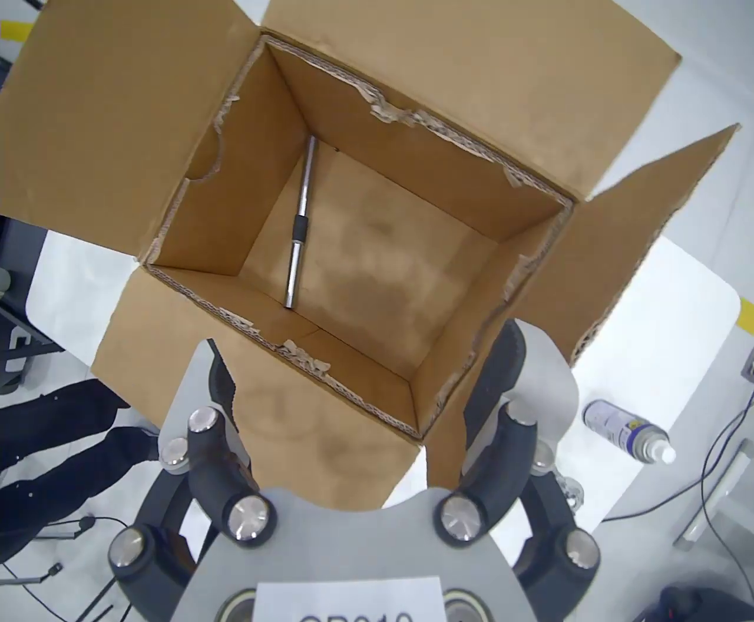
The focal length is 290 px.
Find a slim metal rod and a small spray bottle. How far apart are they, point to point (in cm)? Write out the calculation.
Slim metal rod: at (299, 222), depth ≈ 38.1 cm
Small spray bottle: at (627, 430), depth ≈ 30.9 cm
Offset in the image plane ≈ 46.5 cm
Depth offset = 38.1 - 30.9 = 7.2 cm
Straight-line distance = √(offset in the image plane² + depth offset²) = √(46.5² + 7.2²) = 47.1 cm
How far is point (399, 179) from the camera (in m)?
0.361
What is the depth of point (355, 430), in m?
0.248
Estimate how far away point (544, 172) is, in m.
0.211
